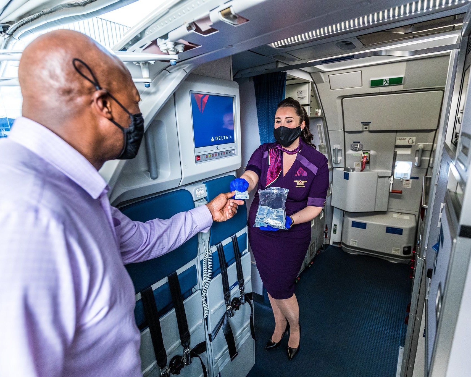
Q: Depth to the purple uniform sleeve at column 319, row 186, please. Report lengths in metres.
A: 1.60
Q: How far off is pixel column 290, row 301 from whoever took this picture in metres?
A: 1.74
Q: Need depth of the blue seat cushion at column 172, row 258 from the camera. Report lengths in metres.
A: 1.23
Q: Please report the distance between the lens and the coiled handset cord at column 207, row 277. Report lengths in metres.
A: 1.38
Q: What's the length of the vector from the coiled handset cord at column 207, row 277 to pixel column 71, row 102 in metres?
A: 0.93
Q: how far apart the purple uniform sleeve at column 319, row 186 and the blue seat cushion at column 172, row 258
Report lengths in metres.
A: 0.83
